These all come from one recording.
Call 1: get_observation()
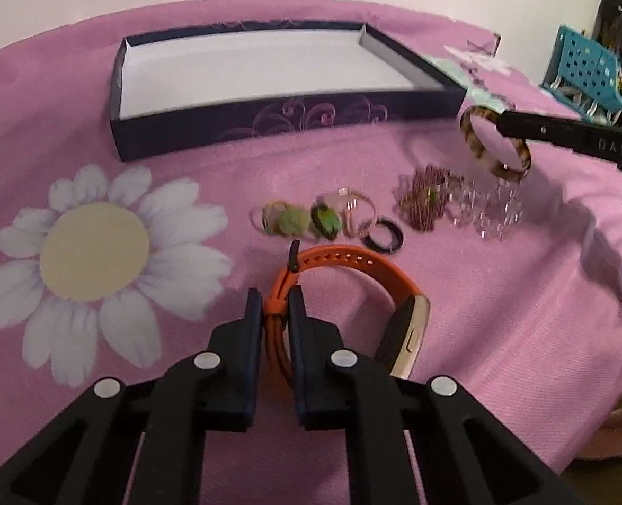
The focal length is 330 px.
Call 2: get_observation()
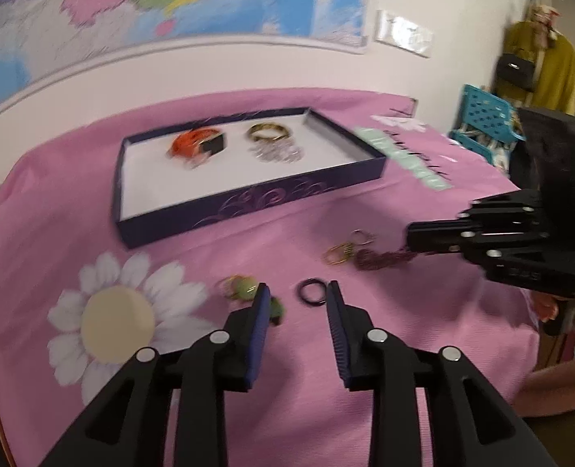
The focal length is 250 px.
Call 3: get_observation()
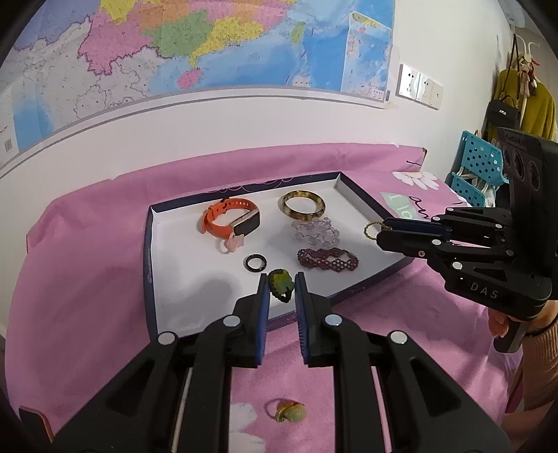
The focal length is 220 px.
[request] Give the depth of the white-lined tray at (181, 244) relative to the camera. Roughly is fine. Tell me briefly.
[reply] Close to 24 centimeters.
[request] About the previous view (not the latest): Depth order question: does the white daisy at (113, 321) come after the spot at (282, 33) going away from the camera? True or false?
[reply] False
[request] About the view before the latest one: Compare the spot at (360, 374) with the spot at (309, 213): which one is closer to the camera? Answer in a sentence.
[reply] The spot at (360, 374) is nearer.
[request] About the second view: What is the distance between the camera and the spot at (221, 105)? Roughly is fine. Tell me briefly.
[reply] Around 38 centimeters.
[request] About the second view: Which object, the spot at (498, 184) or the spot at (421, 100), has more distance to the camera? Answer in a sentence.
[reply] The spot at (421, 100) sits farther back.
